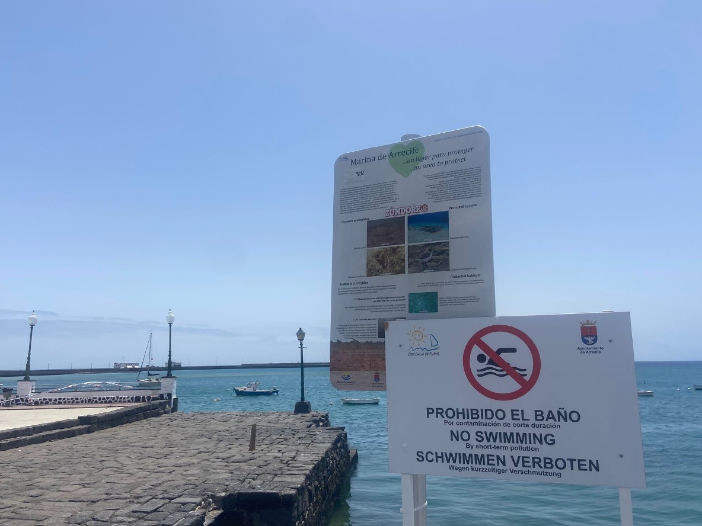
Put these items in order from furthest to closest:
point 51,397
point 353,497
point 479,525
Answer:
point 51,397 → point 353,497 → point 479,525

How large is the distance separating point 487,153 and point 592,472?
235cm

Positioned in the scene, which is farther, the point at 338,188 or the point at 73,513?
the point at 73,513

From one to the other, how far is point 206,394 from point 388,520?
7095 centimetres

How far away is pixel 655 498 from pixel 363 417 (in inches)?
950

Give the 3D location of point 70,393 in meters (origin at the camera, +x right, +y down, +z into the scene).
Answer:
(-10.45, 4.88, 19.44)

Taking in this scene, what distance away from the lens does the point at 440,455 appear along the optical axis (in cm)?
367

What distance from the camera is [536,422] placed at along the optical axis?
136 inches

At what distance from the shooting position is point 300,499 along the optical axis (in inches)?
325

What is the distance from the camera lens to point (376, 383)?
429 cm

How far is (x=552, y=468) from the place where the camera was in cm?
339

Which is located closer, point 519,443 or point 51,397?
point 519,443

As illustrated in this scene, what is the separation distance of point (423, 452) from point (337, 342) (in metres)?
1.16

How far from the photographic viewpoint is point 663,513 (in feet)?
46.9

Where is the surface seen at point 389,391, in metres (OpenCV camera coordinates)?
(0.29, 0.95, 3.87)

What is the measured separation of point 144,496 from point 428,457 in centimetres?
503

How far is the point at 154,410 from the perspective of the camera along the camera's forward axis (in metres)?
17.9

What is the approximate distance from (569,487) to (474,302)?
50.0ft

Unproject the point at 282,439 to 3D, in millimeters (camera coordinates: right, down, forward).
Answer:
(-1651, 4272, 12619)

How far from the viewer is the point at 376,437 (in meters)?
27.0

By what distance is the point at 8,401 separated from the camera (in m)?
19.4

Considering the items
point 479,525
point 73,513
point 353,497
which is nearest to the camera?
point 73,513

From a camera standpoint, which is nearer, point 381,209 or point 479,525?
point 381,209
